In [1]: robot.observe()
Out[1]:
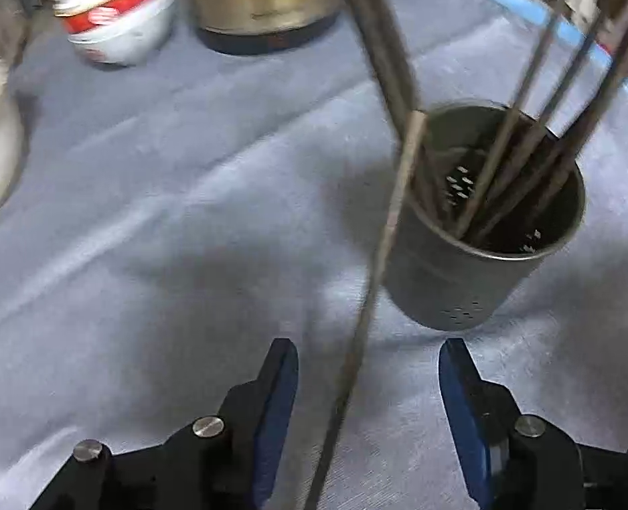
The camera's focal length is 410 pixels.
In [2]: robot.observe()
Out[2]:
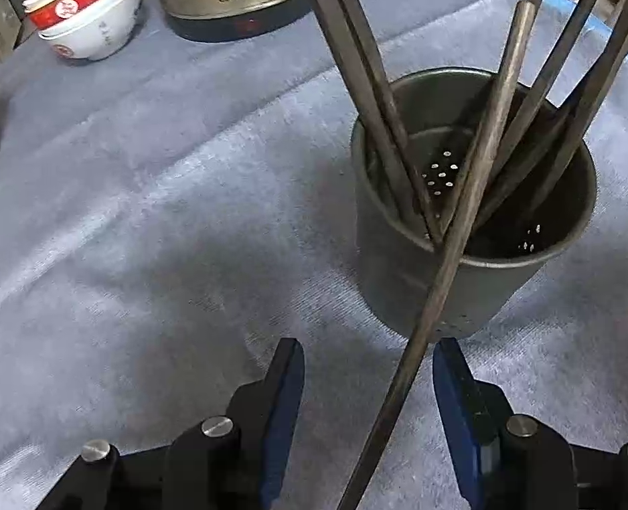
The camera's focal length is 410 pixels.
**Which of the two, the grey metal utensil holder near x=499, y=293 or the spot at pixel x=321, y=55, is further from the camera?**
the spot at pixel x=321, y=55

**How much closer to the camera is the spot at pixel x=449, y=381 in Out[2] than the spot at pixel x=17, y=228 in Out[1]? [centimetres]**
18.7 cm

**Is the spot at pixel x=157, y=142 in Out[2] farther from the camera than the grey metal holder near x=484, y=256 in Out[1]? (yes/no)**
yes

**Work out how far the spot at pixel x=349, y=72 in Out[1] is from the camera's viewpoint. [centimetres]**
32.4 cm

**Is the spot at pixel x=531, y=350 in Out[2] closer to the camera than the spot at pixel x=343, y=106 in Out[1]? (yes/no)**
yes

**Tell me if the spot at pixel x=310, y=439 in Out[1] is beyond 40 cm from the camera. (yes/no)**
no

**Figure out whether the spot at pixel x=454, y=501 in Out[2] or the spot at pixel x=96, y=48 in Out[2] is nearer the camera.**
the spot at pixel x=454, y=501 in Out[2]

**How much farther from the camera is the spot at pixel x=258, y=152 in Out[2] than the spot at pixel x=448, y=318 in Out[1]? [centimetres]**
5.1 cm

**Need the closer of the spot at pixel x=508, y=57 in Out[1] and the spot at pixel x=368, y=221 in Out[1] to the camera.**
the spot at pixel x=368, y=221 in Out[1]

